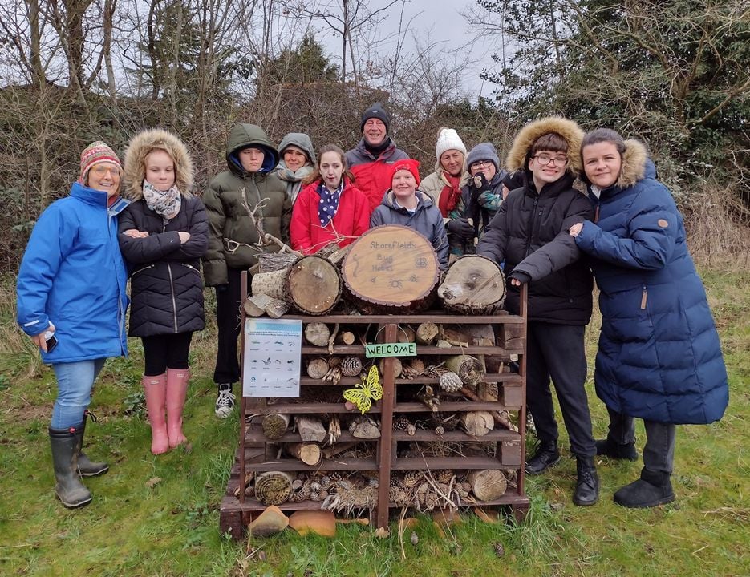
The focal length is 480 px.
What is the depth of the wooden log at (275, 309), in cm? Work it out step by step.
Opposite edges: (265, 309), (289, 309)
Real span ~ 11.7 cm
Apparent span = 289 - 265 = 24 px
Depth = focal length * real span / apparent span = 480 * 11.7 / 24 = 234.0 cm
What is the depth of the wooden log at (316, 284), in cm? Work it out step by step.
Opposite edges: (313, 254), (313, 315)
Real span ~ 29.7 cm
Apparent span = 315 - 254 = 61 px
Depth = focal length * real span / apparent span = 480 * 29.7 / 61 = 233.7 cm
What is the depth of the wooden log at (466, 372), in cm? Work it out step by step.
Opposite edges: (448, 358), (477, 385)
Real span ~ 20.0 cm
Apparent span = sqrt((477 - 448)**2 + (385 - 358)**2) = 40 px
Depth = focal length * real span / apparent span = 480 * 20.0 / 40 = 240.0 cm
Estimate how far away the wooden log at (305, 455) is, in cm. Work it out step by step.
Opposite edges: (288, 449), (321, 449)
Real span ~ 17.4 cm
Apparent span = 321 - 288 = 33 px
Depth = focal length * real span / apparent span = 480 * 17.4 / 33 = 253.1 cm
